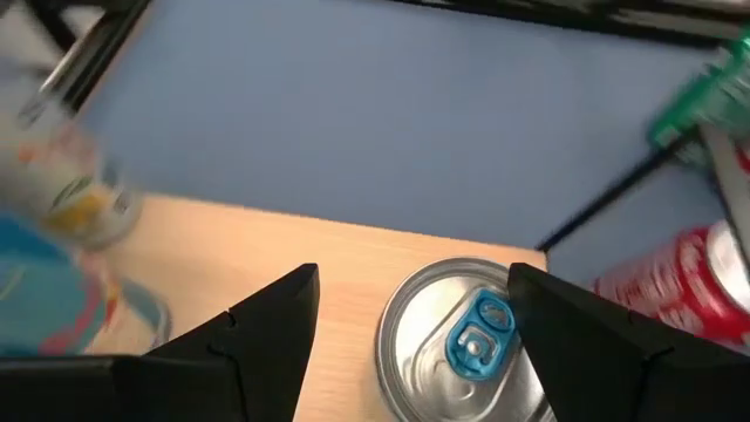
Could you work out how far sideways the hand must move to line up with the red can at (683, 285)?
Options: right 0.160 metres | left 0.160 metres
right 0.160 metres
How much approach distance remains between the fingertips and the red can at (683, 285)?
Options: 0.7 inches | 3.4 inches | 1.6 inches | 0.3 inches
3.4 inches
